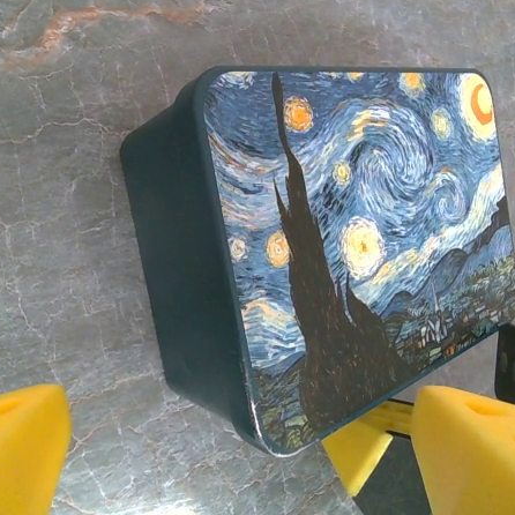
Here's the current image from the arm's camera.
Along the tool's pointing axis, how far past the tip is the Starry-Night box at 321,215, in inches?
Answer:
Around 3.1 inches
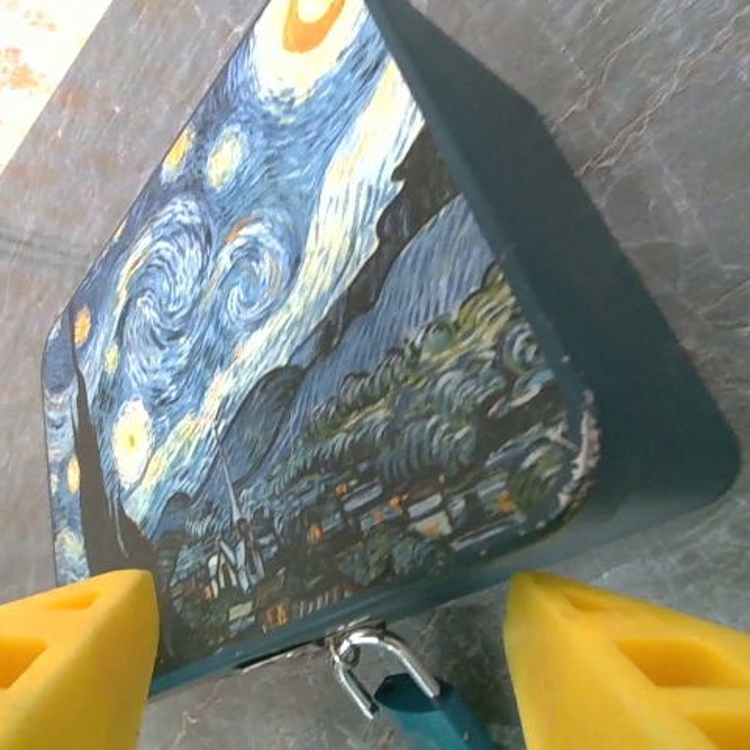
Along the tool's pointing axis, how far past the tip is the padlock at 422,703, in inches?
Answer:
Around 1.0 inches
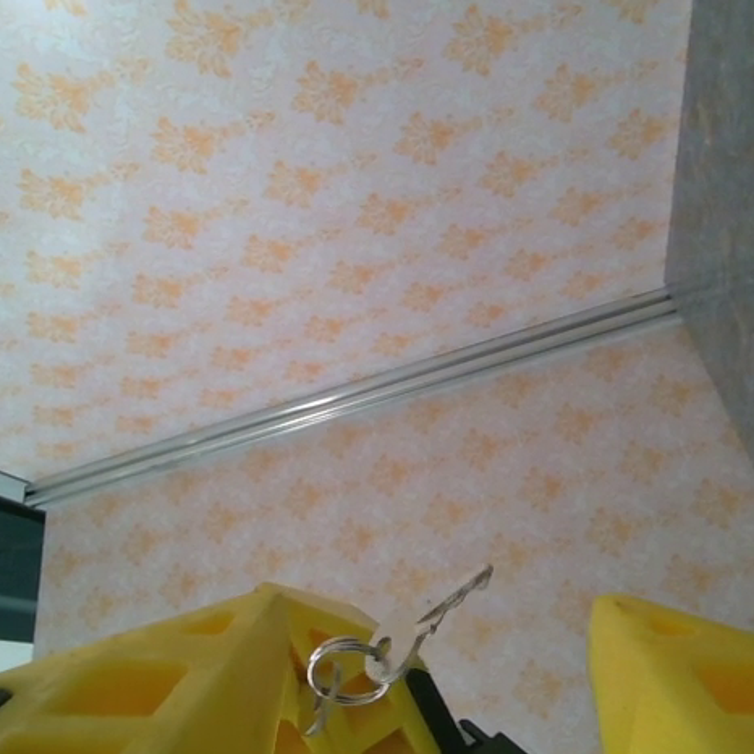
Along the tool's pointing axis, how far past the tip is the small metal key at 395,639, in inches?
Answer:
Around 1.3 inches
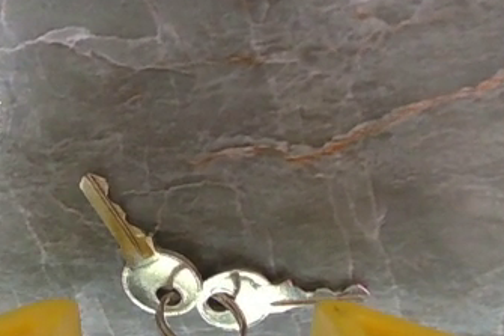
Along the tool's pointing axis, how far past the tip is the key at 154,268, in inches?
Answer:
Around 0.4 inches
